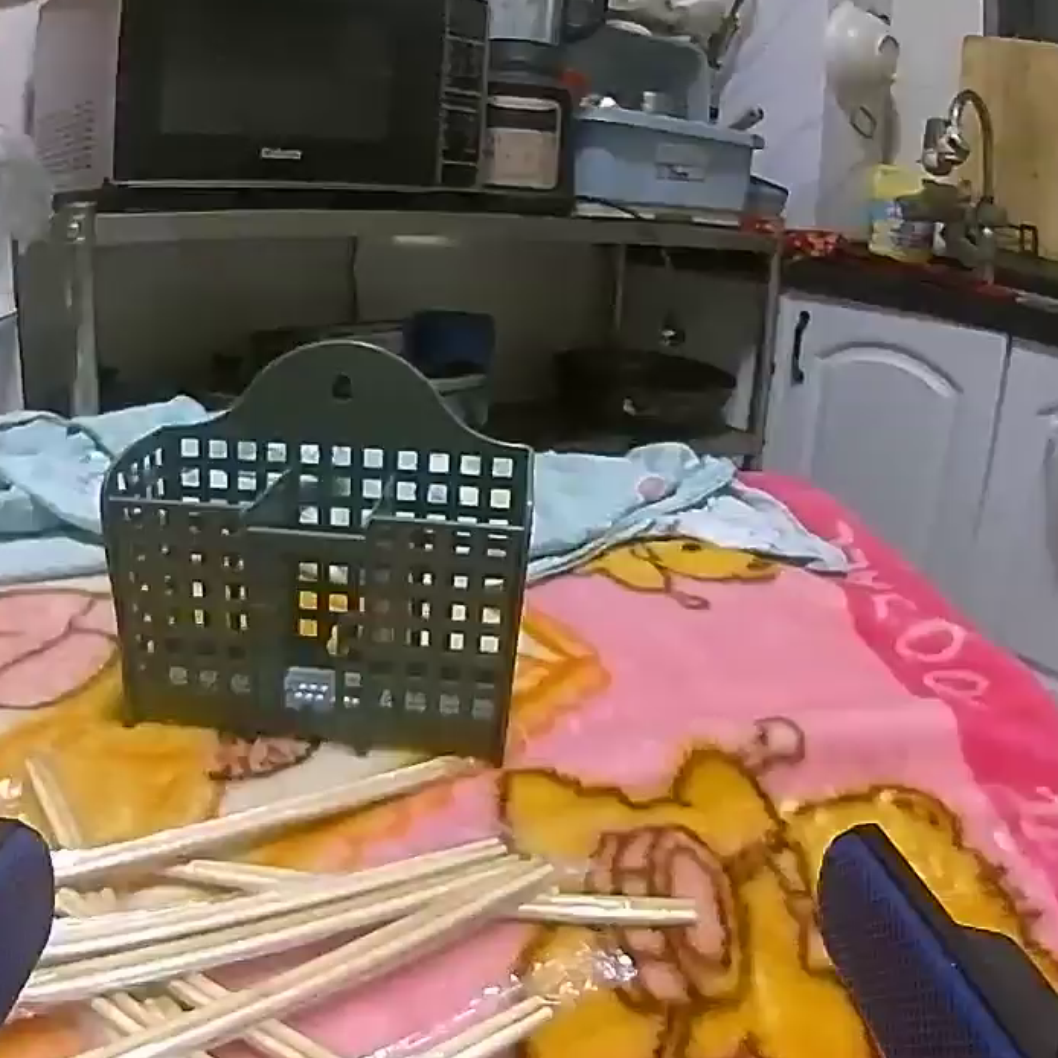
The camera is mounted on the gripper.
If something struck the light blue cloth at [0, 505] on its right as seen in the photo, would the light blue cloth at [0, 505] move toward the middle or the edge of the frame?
the edge

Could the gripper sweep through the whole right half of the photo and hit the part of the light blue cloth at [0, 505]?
no

